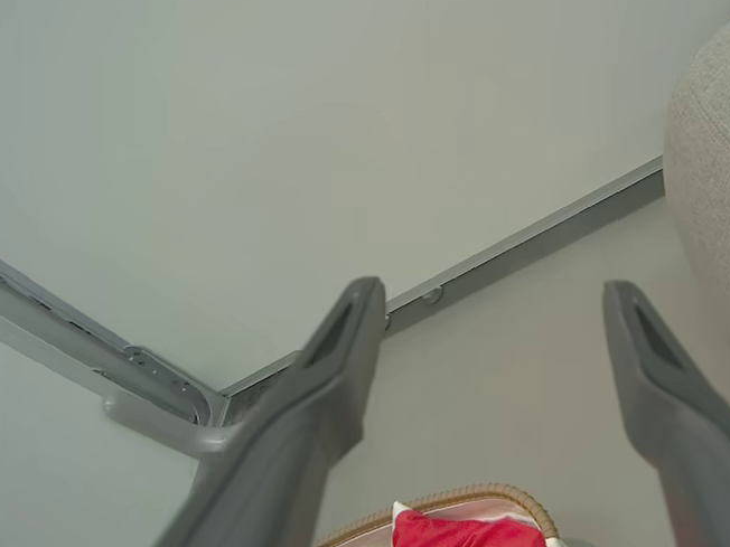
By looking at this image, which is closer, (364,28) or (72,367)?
(364,28)

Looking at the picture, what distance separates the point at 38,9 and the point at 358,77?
31.7 centimetres

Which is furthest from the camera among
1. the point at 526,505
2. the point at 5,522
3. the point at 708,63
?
the point at 5,522

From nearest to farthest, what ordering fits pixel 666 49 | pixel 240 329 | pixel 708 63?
pixel 708 63 → pixel 666 49 → pixel 240 329

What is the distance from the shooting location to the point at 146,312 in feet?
2.85

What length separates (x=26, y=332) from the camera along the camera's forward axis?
2.504ft

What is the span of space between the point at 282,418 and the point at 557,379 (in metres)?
0.61

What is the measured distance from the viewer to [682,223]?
335mm

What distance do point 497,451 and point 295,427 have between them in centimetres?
60.4

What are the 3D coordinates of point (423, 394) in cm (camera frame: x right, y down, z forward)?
(8.3, 16.9, 77.2)

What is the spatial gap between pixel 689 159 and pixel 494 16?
326 millimetres

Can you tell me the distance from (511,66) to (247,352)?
591 mm

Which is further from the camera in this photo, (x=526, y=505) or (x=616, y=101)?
(x=616, y=101)

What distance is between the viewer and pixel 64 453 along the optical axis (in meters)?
0.73

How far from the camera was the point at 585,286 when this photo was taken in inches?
27.12

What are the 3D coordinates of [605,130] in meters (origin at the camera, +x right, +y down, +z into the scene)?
(0.290, -0.175, 0.622)

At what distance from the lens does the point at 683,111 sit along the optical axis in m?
0.32

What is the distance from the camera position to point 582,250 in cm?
73.4

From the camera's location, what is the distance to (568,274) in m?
0.72

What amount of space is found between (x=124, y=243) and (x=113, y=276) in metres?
0.07

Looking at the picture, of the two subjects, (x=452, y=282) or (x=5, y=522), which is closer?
(x=5, y=522)

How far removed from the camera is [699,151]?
0.957 ft

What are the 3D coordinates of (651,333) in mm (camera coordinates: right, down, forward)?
(47, 10, 85)
